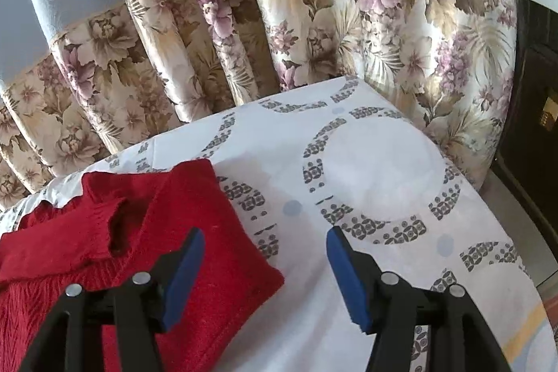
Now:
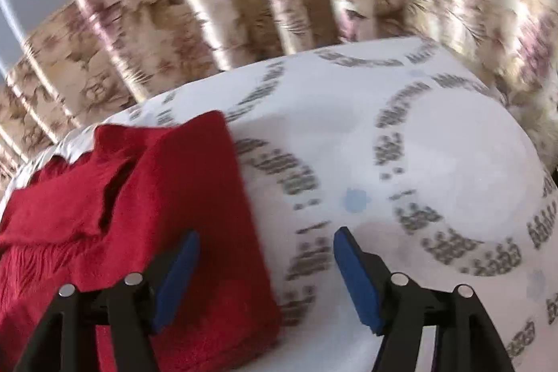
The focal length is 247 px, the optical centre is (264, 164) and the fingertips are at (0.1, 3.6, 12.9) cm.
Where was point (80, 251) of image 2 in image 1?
[91, 273]
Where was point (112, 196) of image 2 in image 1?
[116, 227]
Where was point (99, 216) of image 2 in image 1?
[107, 243]
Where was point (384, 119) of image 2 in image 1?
[310, 150]
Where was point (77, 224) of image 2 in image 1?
[84, 254]
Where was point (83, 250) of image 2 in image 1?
[95, 272]
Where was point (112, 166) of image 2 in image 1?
[108, 206]
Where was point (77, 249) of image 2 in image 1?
[87, 273]
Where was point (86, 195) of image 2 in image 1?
[88, 230]
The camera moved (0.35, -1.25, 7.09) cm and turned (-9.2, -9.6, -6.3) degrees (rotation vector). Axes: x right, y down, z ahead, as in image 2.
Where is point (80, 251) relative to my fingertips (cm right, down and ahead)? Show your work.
Match in image 1: (91, 273)
Lens distortion: significant, but it mostly cancels in the depth
With the camera's turn undone = (91, 273) rotated by (9.2, 9.6, 6.3) degrees = (146, 206)
Disparity in x = 146 - 80 = 66 px
Pixels from centre = 146 - 264 = -118 px
Depth = (focal length * move right - pixels from centre * move ahead) / disparity = (247 * 0.35 - (-118) * 7.09) / 66 = (86.45 - (-836.62)) / 66 = 923.07 / 66 = 14.0 cm
Right of the camera ~ -14.0 cm
Down from the camera ~ 6.6 cm
From the fingertips = (right, down, depth) - fingertips = (-14.0, 6.6, 14.0) - (0.1, 3.6, 12.9) = (-14.1, 3.0, 1.1) cm
Between the fingers? no
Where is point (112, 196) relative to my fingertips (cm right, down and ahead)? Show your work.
Match in image 1: (116, 227)
Lens distortion: too large to triangulate
Depth by eye ~ 16.3 cm
Right of the camera ~ -11.7 cm
Down from the camera ~ 2.4 cm
From the fingertips = (right, down, depth) - fingertips = (-11.7, 2.4, 16.3) - (0.1, 3.6, 12.9) = (-11.8, -1.2, 3.4) cm
Between the fingers? no
